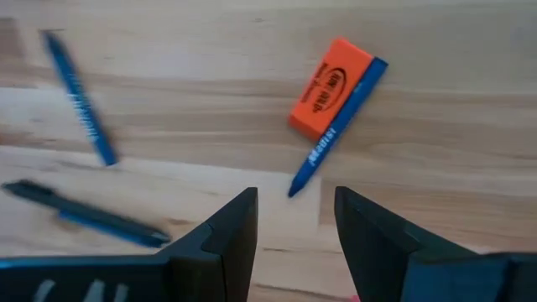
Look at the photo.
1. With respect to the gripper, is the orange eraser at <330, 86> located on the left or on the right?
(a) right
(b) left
a
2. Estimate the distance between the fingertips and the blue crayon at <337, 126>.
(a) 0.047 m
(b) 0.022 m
a
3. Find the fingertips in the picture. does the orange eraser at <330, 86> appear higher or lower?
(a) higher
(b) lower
a
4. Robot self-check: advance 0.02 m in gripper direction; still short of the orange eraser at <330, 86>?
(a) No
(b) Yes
b
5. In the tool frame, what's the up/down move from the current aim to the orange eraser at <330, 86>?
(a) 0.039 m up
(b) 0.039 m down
a
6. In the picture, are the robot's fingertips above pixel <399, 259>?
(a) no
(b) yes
b
